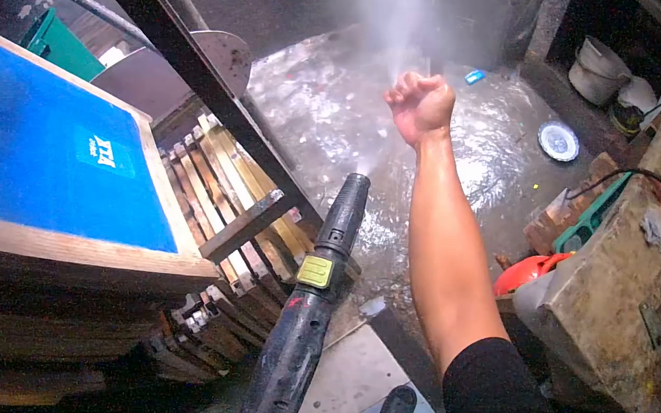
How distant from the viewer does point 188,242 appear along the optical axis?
0.52 metres

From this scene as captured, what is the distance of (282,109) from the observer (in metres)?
1.79

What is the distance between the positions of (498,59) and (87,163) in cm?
174.9

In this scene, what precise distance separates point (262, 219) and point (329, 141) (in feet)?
3.73

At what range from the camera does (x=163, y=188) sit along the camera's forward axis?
55.0cm

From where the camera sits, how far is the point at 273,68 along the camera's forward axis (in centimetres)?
200.5

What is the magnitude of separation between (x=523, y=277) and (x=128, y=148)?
1121mm

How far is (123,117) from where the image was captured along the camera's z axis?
0.59 m

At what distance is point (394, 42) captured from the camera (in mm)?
1668

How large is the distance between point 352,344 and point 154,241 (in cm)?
103.1

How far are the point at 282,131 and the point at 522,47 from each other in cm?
134.9

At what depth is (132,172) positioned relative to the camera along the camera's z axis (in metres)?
0.49

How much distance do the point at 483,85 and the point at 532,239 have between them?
2.917 ft

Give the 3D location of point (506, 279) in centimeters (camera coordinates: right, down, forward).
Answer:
(61.5, 25.0, 100.2)

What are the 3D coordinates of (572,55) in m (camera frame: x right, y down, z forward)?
(1.101, -0.726, 1.077)

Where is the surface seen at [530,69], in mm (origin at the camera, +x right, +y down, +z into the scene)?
(996, -712, 1314)

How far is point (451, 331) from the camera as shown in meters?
0.27

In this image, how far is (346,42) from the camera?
1.84 metres
